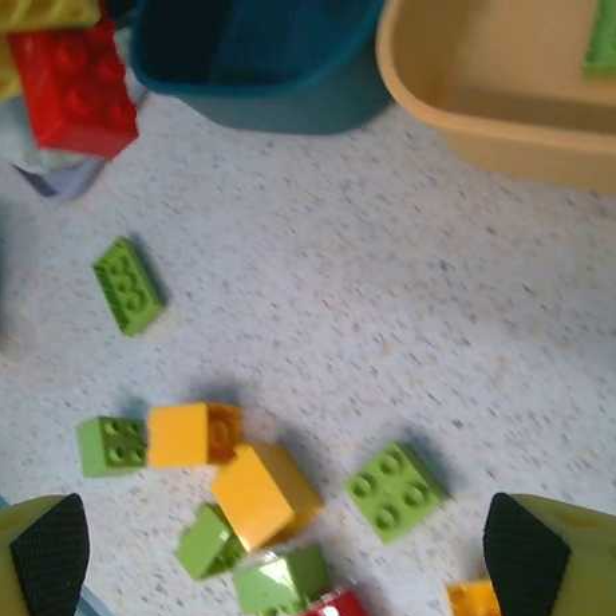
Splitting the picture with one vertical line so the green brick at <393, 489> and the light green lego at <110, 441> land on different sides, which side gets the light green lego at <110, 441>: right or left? left
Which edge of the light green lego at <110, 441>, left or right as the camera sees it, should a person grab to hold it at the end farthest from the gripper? left
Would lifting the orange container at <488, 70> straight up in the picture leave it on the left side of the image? no
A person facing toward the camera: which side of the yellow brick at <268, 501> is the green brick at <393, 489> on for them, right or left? left
